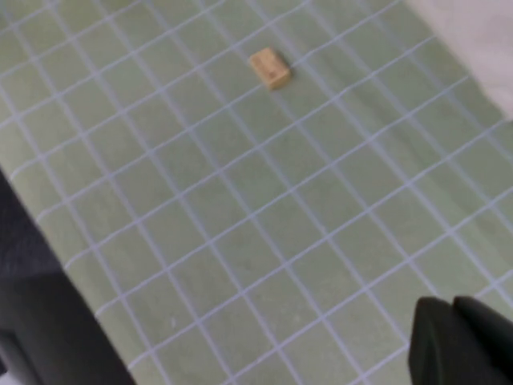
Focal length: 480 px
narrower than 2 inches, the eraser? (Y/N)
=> Y.
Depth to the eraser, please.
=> Around 16.7 inches.
